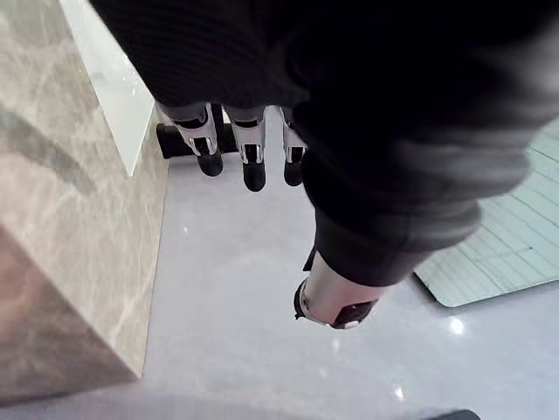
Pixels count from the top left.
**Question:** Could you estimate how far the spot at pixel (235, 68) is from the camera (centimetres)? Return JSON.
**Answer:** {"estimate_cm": 7.4}

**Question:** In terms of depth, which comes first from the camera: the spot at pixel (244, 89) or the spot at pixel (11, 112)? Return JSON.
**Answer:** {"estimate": "spot at pixel (244, 89)"}

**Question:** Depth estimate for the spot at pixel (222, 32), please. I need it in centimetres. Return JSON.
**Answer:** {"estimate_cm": 6.4}

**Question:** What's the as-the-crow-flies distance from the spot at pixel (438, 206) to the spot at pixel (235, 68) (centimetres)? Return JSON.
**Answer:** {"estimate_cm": 6.5}

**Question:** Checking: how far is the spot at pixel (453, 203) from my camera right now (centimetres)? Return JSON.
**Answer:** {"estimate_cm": 6.3}

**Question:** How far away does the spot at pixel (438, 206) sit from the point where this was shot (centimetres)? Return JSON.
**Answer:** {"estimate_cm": 6.3}

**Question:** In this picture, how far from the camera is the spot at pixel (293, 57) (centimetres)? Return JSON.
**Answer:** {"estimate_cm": 6.2}

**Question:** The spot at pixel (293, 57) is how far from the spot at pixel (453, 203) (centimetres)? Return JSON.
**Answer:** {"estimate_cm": 5.1}

